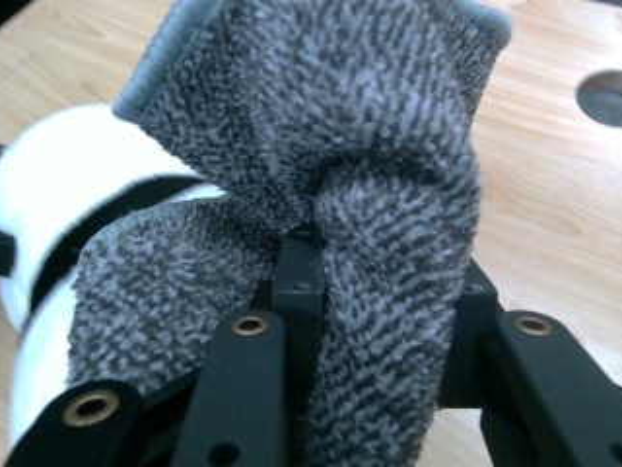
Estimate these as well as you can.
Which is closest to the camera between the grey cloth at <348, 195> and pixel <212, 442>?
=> Pixel <212, 442>.
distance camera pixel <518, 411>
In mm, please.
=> Approx. 63 millimetres.
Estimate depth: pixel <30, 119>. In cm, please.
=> Approx. 37.9 centimetres.
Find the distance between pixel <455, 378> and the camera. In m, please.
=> Approx. 0.077 metres.
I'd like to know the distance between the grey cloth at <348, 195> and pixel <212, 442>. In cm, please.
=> Approx. 4.3 centimetres.
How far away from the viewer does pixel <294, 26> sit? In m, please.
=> Approx. 0.070 metres.
